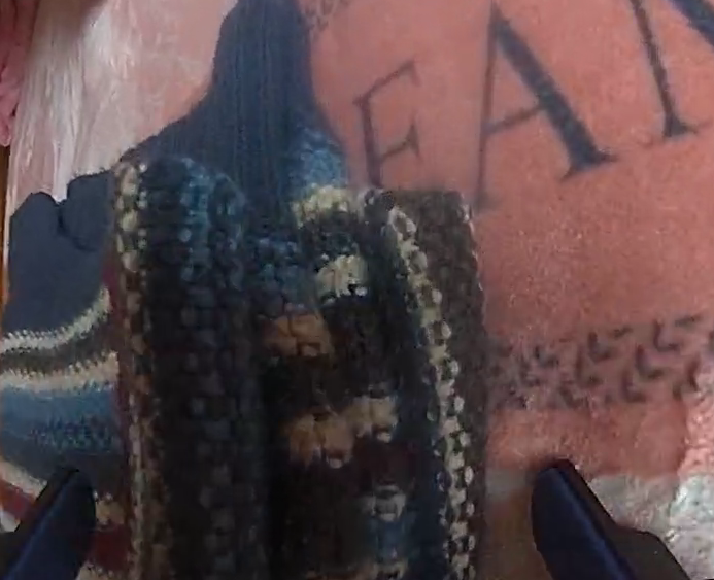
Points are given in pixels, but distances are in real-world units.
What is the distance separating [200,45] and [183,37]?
0.99 inches

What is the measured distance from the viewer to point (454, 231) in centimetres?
12.0

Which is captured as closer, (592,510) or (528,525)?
(592,510)

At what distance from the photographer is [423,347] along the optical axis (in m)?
0.112

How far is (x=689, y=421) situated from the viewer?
3.38 inches

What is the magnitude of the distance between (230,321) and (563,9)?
82mm

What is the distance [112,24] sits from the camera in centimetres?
38.2

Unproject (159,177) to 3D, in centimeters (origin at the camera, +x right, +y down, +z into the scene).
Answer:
(-3.4, -2.0, 10.5)

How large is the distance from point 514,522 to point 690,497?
38 mm

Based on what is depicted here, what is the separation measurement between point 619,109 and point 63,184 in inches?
18.58

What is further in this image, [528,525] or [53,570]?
[528,525]

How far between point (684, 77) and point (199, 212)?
0.273ft

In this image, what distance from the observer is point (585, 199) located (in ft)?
0.337

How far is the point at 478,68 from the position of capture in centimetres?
12.2

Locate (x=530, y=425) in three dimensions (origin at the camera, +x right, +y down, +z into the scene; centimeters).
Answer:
(3.2, 2.5, 11.1)

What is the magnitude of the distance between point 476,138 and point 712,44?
0.173ft

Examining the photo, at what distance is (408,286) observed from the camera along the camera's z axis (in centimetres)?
11.4

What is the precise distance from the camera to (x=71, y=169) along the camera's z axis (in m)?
0.446

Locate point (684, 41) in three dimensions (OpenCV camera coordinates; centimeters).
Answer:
(5.3, -3.9, 8.6)

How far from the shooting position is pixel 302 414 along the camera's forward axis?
0.341 feet
